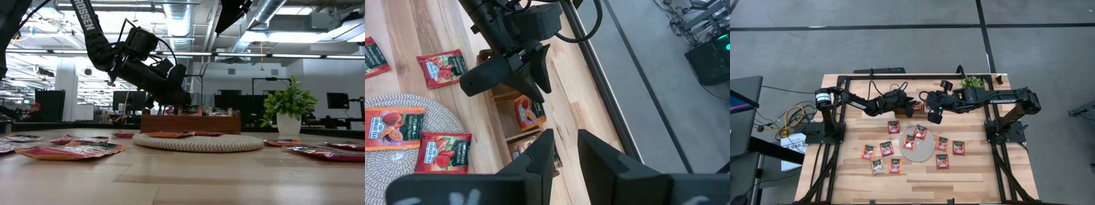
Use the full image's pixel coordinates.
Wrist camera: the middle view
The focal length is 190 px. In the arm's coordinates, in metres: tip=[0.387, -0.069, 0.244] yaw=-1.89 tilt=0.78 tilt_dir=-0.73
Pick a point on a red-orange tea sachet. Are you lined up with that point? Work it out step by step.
Red-orange tea sachet: pixel (526, 111)
Where the gripper would land, going straight down: (503, 156)
Offset right in the image ≈ 0.032 m
Offset up in the image ≈ 0.080 m
Image right, in the arm's axes = (cos(yaw), sin(yaw)) = (cos(-1.89), sin(-1.89)) = (-0.314, -0.949)
Image up, in the arm's axes = (-sin(yaw), cos(yaw)) = (0.949, -0.314)
Move = offset right × image right + offset up × image up = 0.032 × (-0.314, -0.949) + 0.080 × (0.949, -0.314) = (0.066, -0.055) m
Target = tip + move = (0.387, -0.069) + (0.066, -0.055) = (0.453, -0.124) m
Length of the move = √(0.066² + (-0.055)²) = 0.086 m
Lined up (within 0.02 m)? 0.086 ≥ 0.02, so no
